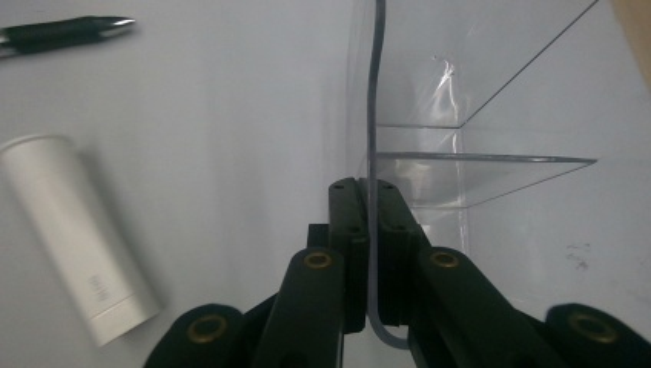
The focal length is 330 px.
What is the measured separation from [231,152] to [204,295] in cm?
7.1

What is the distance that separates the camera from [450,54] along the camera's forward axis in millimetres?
215

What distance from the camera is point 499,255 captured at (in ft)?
0.628

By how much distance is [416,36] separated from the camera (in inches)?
8.42

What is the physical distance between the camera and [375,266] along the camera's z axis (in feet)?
0.249

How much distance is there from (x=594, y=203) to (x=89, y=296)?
27.7 cm

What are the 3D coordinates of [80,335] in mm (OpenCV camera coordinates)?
(-105, 65, 142)

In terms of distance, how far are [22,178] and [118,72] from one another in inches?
2.80

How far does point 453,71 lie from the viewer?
213 millimetres

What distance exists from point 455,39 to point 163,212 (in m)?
0.206

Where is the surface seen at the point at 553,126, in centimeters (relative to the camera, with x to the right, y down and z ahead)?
(15.1, -3.9, 21.8)

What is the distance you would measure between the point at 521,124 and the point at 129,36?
23.8 centimetres

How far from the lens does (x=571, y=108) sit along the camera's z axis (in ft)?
0.736

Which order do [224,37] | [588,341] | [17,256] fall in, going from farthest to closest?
1. [224,37]
2. [17,256]
3. [588,341]

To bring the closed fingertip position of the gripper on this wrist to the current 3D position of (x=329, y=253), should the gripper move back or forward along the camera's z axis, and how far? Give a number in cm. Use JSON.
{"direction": "back", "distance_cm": 3.8}

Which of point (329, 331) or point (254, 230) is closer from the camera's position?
point (329, 331)

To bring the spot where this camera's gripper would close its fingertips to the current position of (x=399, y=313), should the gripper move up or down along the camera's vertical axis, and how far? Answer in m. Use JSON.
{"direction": "down", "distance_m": 0.022}

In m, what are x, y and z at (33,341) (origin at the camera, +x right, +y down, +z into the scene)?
(-0.122, 0.065, 0.138)

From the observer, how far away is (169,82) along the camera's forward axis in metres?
0.176

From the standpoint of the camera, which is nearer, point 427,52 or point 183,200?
point 183,200

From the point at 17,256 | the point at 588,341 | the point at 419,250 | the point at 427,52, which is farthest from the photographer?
the point at 427,52

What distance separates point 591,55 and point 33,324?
365 millimetres

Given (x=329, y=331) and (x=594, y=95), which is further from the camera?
(x=594, y=95)

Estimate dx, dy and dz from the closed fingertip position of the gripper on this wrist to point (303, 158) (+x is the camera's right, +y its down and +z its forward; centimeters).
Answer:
(-2.1, -2.2, 6.8)

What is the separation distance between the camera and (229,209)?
0.547 feet

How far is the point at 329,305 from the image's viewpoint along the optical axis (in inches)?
2.29

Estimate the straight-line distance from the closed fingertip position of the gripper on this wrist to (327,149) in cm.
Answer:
7.7
